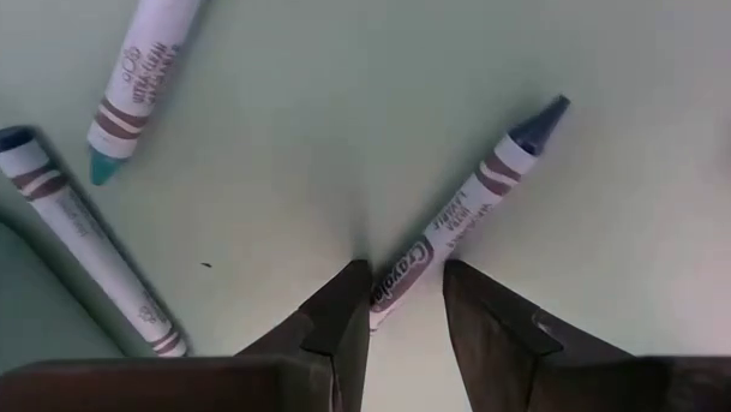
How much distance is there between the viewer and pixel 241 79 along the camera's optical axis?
81 millimetres

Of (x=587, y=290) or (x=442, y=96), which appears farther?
(x=587, y=290)

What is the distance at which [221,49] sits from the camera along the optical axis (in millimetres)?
78

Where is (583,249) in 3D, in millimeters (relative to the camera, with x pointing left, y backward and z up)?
(-55, -96, -11)

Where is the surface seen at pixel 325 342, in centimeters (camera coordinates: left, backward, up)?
(0.6, -6.2, -2.2)

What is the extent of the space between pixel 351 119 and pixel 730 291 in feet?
0.340

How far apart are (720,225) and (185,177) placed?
12.6 centimetres

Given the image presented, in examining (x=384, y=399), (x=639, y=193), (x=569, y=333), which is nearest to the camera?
(x=569, y=333)

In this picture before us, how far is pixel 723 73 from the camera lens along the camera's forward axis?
72mm

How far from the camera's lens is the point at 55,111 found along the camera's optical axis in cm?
8.7

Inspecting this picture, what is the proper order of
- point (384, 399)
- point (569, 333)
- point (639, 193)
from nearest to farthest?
point (569, 333)
point (639, 193)
point (384, 399)

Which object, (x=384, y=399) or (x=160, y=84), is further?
(x=384, y=399)

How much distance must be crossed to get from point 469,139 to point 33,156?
102mm

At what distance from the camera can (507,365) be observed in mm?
66

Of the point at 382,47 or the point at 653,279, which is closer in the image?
the point at 382,47

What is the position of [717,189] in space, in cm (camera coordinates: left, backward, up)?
(-7.7, -8.3, 0.4)

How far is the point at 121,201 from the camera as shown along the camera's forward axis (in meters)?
0.100

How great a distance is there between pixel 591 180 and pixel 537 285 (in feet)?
0.106

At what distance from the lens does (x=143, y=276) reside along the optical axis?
114mm

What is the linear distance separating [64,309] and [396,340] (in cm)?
9.7

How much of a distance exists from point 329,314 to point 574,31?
6.8 cm

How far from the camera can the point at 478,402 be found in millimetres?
81

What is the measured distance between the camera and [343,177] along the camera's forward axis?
91 millimetres
